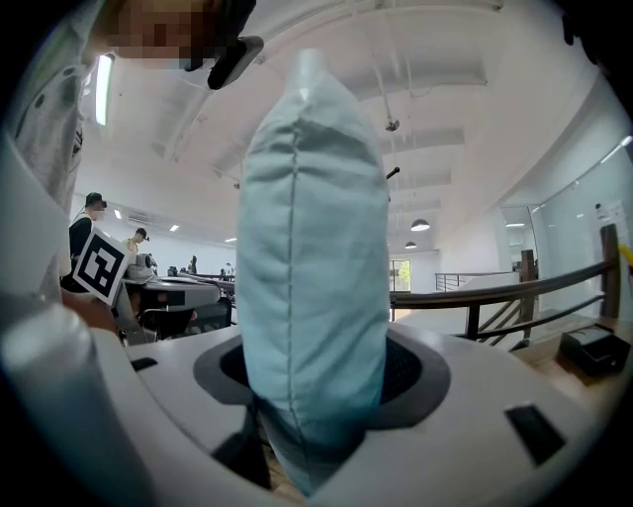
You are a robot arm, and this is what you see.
Input: Is the blue pillow at pixel column 312, row 267 nearer than 2.9 cm to the camera or not?
Output: No.
Input: Depth check: which is nearer the camera, the spot at pixel column 352, row 204 or the spot at pixel column 416, row 140?
Output: The spot at pixel column 352, row 204.
Input: Please tell me the depth of the spot at pixel column 363, row 223 as seen from the camera.
Output: ~6.8 cm.
Input: Let me know the depth of the spot at pixel column 344, row 300.
Output: ~6.3 cm.
Input: Ranking the spot at pixel column 417, row 301 and the spot at pixel column 359, row 202 by distance from the camera, which comes out farther?
Output: The spot at pixel column 417, row 301.
